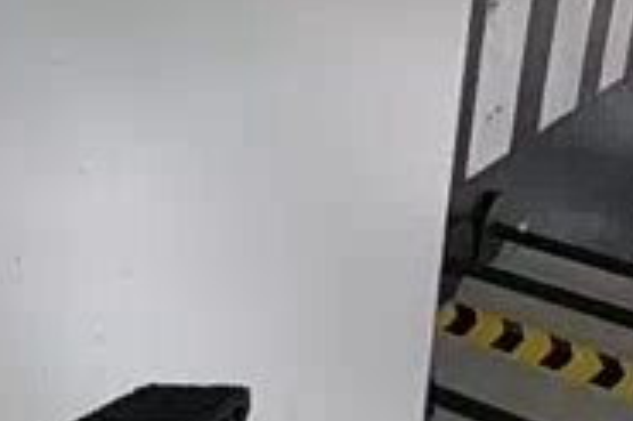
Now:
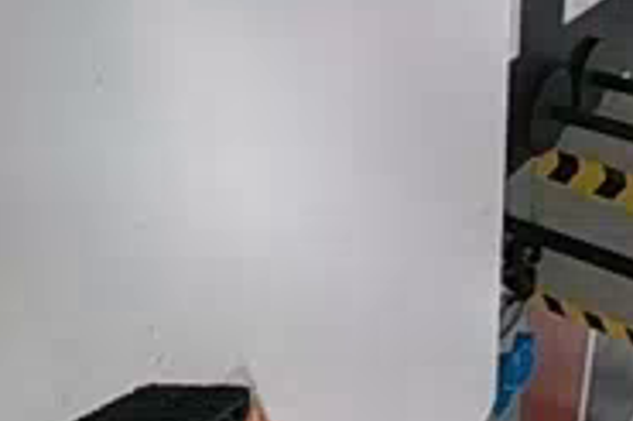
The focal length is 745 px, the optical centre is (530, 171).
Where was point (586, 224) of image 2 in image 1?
[483, 379]
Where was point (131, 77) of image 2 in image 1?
[117, 333]
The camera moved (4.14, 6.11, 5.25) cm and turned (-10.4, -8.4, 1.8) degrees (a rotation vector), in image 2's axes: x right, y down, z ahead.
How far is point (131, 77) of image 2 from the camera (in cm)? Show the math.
Match in image 1: (117, 333)
Lens distortion: small
Corrected for the turn = (117, 333) rotated by (10.4, 8.4, -1.8) degrees = (260, 199)
Parallax in x = 260 - 131 = 129 px
Pixels from centre = 260 - 530 = -270 px
Depth = (focal length · move right - pixels from centre · move ahead) / parallax = (745 · 4.14 - (-270) · 5.25) / 129 = (3084.3 - (-1417.5)) / 129 = 4501.8 / 129 = 34.9 cm
